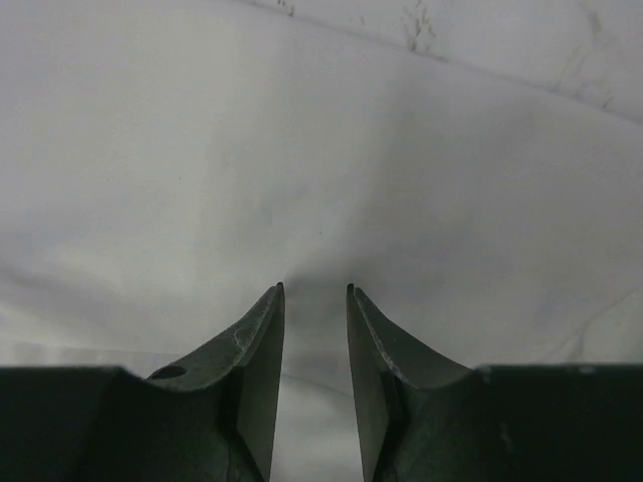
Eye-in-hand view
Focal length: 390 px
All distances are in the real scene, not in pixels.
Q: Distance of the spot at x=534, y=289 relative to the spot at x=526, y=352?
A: 2.6 centimeters
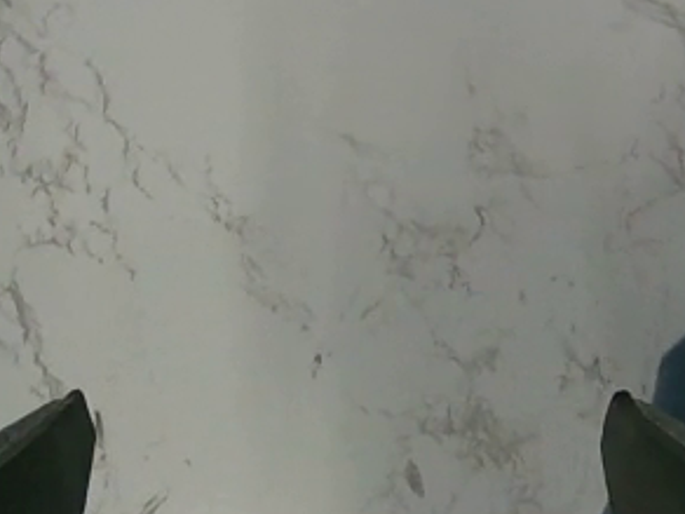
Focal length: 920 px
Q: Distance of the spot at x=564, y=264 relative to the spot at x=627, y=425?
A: 19.5 centimeters
